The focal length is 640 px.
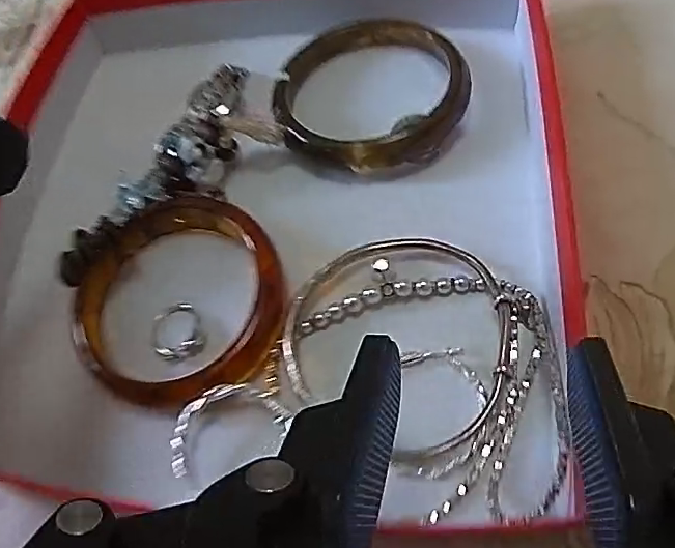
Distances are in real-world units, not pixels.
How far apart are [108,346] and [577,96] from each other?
0.19 m

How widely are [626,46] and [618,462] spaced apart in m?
0.19

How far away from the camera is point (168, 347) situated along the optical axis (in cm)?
20.5

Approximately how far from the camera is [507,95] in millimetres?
227

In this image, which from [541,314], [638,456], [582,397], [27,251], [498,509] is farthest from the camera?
[27,251]

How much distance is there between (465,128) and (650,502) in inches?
6.86

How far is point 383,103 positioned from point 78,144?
0.13 meters

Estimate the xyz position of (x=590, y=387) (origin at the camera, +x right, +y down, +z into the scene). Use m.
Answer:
(0.041, 0.020, 0.099)

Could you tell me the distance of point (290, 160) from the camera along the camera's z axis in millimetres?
233

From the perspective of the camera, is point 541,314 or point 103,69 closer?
point 541,314

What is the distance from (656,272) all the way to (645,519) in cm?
12.3

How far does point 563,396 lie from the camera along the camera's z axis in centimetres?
17.0

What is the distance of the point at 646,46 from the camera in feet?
0.70

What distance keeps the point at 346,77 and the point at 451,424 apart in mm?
142

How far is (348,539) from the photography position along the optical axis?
76mm

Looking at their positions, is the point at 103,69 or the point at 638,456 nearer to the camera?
the point at 638,456

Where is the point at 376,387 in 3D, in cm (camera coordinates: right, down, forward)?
(0.6, 2.0, 10.8)

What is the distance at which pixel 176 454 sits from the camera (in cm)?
18.8

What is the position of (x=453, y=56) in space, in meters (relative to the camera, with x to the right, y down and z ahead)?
(0.042, -0.082, 0.229)

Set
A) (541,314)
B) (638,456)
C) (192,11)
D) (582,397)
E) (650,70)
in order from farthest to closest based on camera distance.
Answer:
(192,11) > (650,70) > (541,314) > (582,397) > (638,456)

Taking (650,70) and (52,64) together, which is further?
(52,64)

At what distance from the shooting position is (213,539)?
2.91 inches

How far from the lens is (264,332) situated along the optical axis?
0.646 ft
